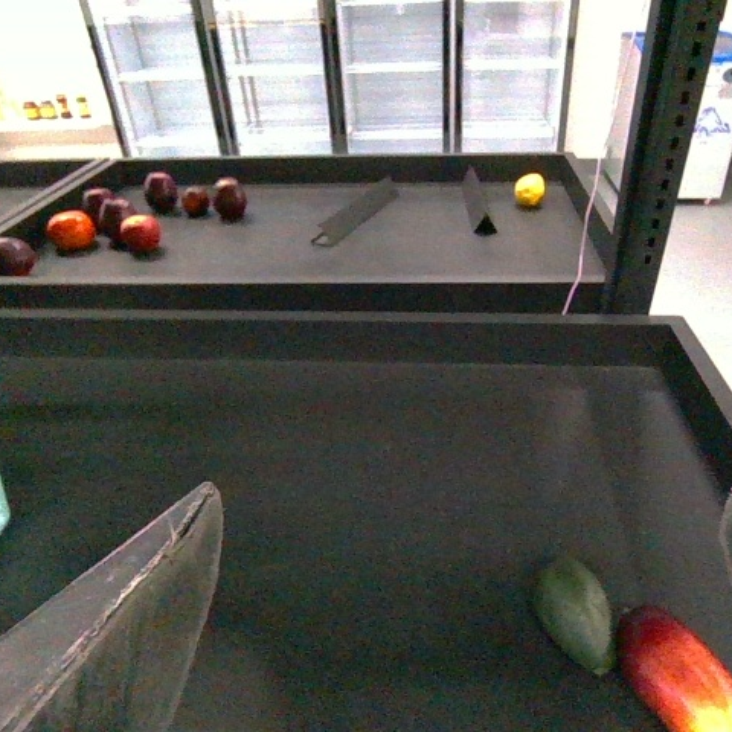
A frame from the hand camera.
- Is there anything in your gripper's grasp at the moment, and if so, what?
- Nothing, it's empty
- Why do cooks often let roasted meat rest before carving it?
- Resting helps the meat keep more of its juices when it is cut.
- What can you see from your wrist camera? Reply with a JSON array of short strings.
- ["green oval fruit", "red and yellow fruit", "round dark red fruits", "orange-red round fruit", "yellow fruit", "black display trays", "black angled strips", "glass-door cabinets", "small bottles or jars", "thin pale cord"]
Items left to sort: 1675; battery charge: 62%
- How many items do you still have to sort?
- 1675 items
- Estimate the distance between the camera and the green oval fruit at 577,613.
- 0.480m
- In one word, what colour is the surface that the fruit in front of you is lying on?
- Black
